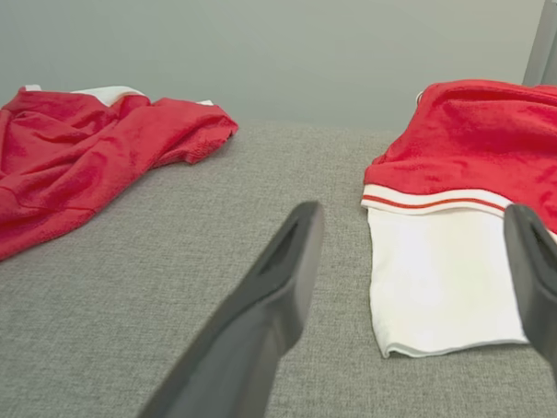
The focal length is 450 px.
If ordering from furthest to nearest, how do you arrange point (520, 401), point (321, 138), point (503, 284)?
point (321, 138)
point (503, 284)
point (520, 401)

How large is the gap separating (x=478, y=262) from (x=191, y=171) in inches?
8.51

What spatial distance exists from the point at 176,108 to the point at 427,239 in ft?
0.762

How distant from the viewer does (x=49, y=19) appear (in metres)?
0.731

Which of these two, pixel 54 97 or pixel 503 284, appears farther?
pixel 54 97

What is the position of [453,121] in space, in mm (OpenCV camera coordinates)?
(127, -65, 311)

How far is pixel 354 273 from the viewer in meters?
0.255

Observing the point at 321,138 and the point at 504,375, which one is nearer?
the point at 504,375

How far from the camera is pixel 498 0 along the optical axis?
0.581 metres

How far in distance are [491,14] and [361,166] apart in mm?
422

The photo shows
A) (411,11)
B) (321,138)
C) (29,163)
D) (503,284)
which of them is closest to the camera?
(503,284)

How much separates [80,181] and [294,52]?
0.459m

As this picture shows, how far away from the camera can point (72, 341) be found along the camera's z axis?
234 mm

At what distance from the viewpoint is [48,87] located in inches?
31.29

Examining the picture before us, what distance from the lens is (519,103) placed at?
28.3 centimetres

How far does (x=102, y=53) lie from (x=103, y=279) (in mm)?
580

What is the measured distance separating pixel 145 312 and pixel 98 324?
0.021 m

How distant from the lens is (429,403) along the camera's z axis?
0.190m

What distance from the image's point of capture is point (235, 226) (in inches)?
11.54

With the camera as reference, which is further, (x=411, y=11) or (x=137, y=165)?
(x=411, y=11)

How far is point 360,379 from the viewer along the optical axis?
20.3cm

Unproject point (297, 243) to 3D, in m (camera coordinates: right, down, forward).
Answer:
(0.004, 0.007, 0.092)

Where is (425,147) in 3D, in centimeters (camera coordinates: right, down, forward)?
(10.7, -4.6, 31.6)
